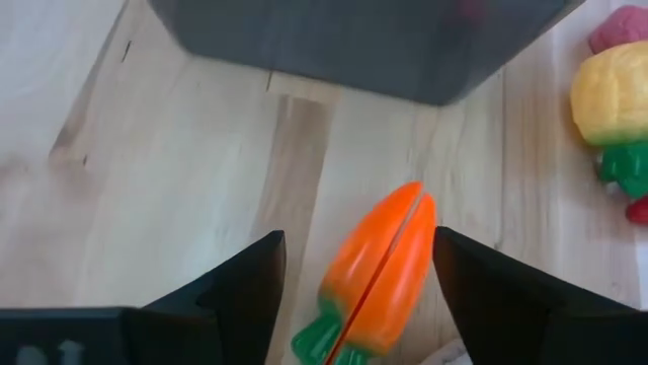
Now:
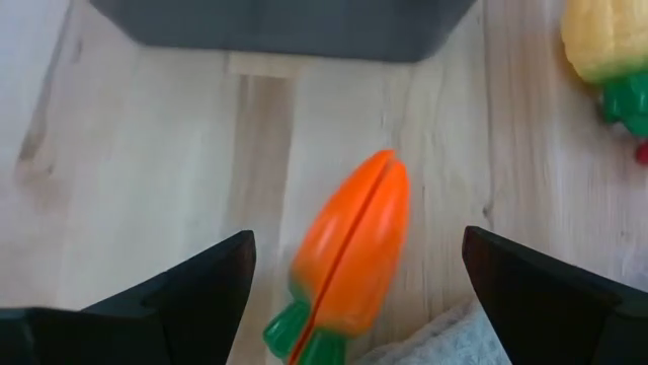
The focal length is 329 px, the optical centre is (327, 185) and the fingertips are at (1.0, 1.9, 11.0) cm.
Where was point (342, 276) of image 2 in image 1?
[375, 296]
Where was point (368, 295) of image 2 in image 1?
[396, 316]
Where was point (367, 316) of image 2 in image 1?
[394, 336]
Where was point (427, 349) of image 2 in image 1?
out of view
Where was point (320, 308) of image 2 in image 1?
[353, 324]
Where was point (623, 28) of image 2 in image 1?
[626, 104]
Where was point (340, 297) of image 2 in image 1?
[372, 315]
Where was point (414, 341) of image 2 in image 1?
out of view
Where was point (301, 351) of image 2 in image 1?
[331, 363]
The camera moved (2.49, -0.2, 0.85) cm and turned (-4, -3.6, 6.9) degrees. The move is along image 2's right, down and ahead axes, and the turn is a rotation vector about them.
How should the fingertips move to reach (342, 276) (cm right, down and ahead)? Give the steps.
Match in image 1: (375, 296)
Lens distortion: small
Without the rotation = (375, 296) rotated by (4, 3.6, -6.9) degrees = (407, 265)
Disparity in x = 407 − 342 = 65 px
Pixels from centre = 407 − 327 = 80 px
Depth = (focal length × move right − pixels from centre × move ahead) ÷ disparity = (329 × 2.49 − 80 × 0.85) ÷ 65 = (819.21 − 68) ÷ 65 = 751.21 ÷ 65 = 11.6 cm
Right of the camera = (x − centre x) × depth ÷ focal length = (342 − 327) × 11.6 ÷ 329 = 0.5 cm
Down from the camera = (y − centre y) × depth ÷ focal length = (276 − 185) × 11.6 ÷ 329 = 3.2 cm
Offset = (right, down, depth) − fingertips = (0.5, 3.2, 11.6) − (1.0, 1.9, 11.0) = (-0.5, 1.3, 0.6) cm
Between the fingers? maybe
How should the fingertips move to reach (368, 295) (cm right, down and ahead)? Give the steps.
Match in image 1: (396, 316)
Lens distortion: small
Without the rotation = (396, 316) rotated by (4, 3.6, -6.9) degrees = (430, 282)
Disparity in x = 430 − 368 = 62 px
Pixels from centre = 430 − 327 = 103 px
Depth = (focal length × move right − pixels from centre × move ahead) ÷ disparity = (329 × 2.49 − 103 × 0.85) ÷ 62 = (819.21 − 87.55) ÷ 62 = 731.66 ÷ 62 = 11.8 cm
Right of the camera = (x − centre x) × depth ÷ focal length = (368 − 327) × 11.8 ÷ 329 = 1.5 cm
Down from the camera = (y − centre y) × depth ÷ focal length = (295 − 185) × 11.8 ÷ 329 = 3.9 cm
Offset = (right, down, depth) − fingertips = (1.5, 3.9, 11.8) − (1.0, 1.9, 11.0) = (0.5, 2.0, 0.8) cm
Between the fingers? no
